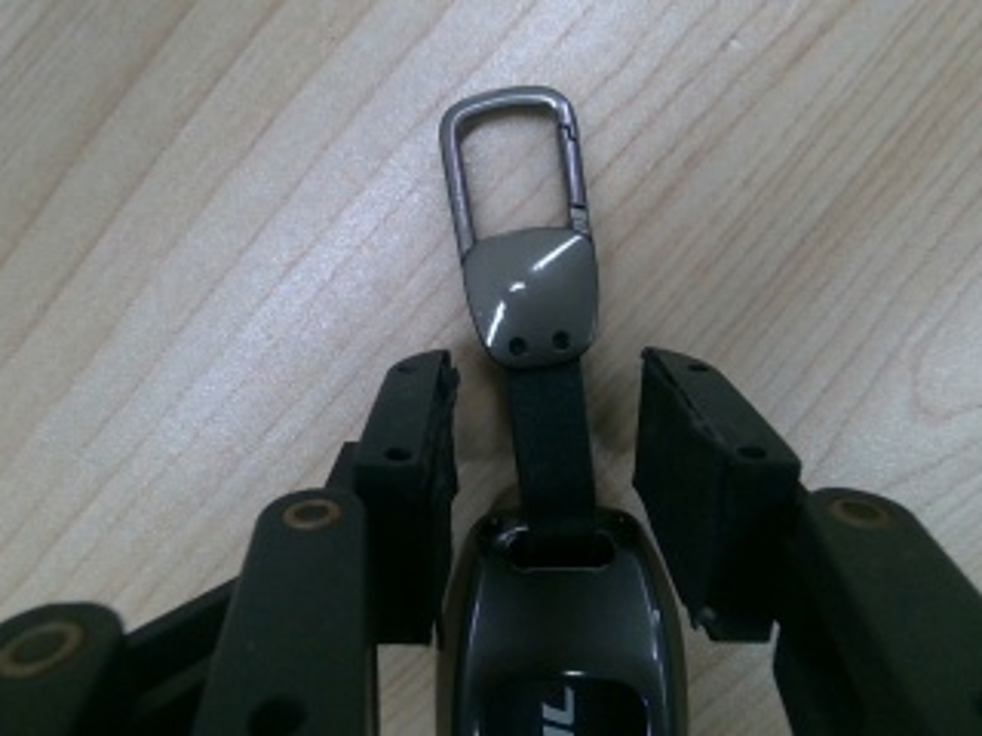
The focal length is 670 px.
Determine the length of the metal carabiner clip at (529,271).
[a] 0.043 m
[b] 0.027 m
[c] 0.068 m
a
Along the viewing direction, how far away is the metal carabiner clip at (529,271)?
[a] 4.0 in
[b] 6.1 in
a
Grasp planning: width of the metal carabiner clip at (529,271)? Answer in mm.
20 mm
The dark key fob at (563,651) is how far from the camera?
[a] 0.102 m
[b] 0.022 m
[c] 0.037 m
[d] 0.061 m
a
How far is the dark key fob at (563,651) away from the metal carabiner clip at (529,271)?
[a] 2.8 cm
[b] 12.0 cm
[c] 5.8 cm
c
